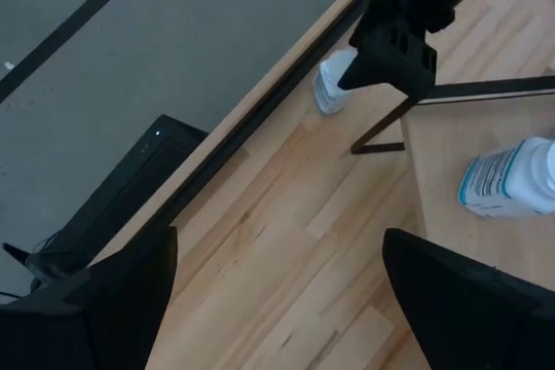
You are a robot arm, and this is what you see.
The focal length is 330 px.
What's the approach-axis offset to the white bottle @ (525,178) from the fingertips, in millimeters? 104 mm
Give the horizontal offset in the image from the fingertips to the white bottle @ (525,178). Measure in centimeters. right by 16.1 cm
